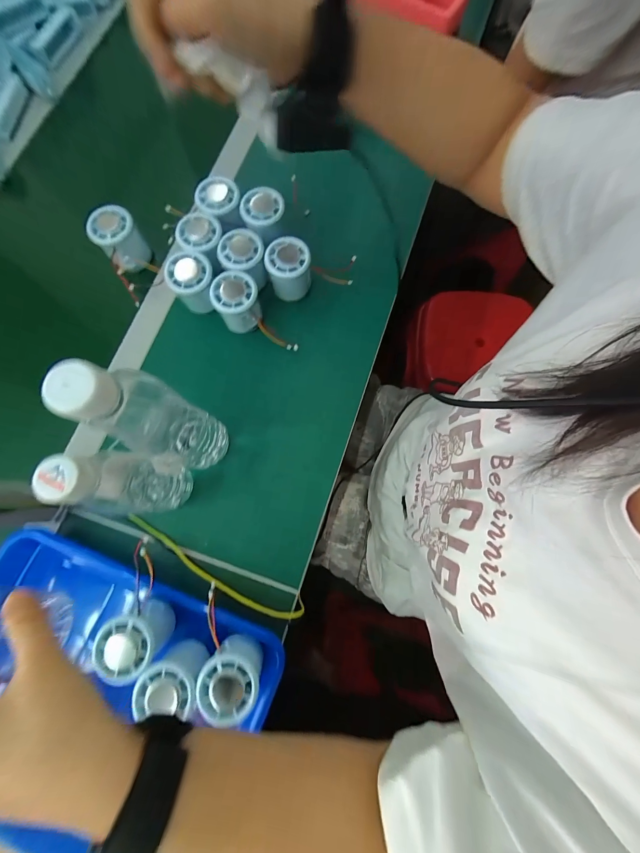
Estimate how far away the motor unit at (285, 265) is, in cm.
40.7
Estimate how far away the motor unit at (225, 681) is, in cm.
30.0
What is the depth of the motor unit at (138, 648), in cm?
31.3
